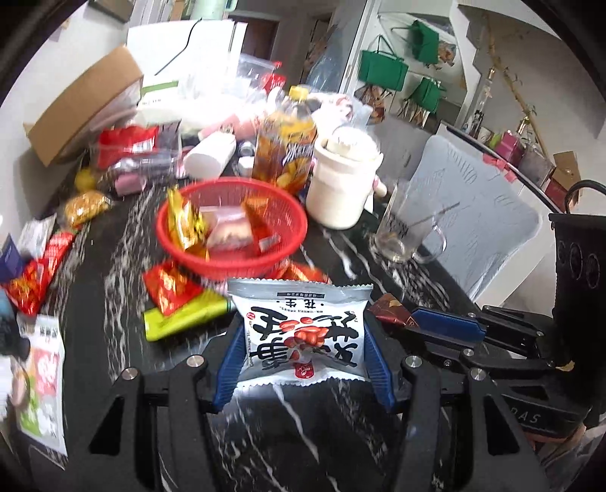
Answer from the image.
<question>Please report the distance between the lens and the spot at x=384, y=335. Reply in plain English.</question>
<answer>The camera sees the spot at x=384, y=335 at a depth of 0.094 m.</answer>
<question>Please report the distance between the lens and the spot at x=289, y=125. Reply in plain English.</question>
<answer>The camera sees the spot at x=289, y=125 at a depth of 0.316 m.</answer>
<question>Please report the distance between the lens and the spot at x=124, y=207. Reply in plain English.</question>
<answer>The camera sees the spot at x=124, y=207 at a depth of 0.307 m.</answer>
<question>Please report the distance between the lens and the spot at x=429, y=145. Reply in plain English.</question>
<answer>The camera sees the spot at x=429, y=145 at a depth of 0.597 m.</answer>
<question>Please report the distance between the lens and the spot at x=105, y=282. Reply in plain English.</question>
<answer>The camera sees the spot at x=105, y=282 at a depth of 0.209 m.</answer>
